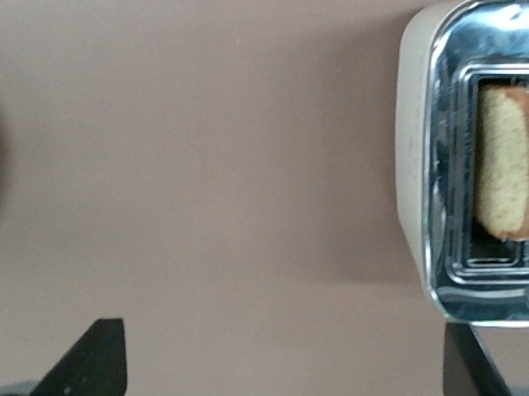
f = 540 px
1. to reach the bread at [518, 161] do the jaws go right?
Yes
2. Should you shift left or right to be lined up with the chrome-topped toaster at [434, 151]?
Right
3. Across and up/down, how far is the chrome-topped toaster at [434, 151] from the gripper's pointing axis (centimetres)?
Right by 9.0 cm, up by 2.4 cm
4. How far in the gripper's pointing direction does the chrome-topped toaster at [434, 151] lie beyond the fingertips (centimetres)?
22.1 cm
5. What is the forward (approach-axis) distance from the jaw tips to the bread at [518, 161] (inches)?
7.3 in
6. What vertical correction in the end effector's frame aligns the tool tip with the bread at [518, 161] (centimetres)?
Up by 2.3 cm
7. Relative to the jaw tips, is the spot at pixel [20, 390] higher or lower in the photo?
Lower
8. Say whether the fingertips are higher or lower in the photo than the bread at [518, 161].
Lower
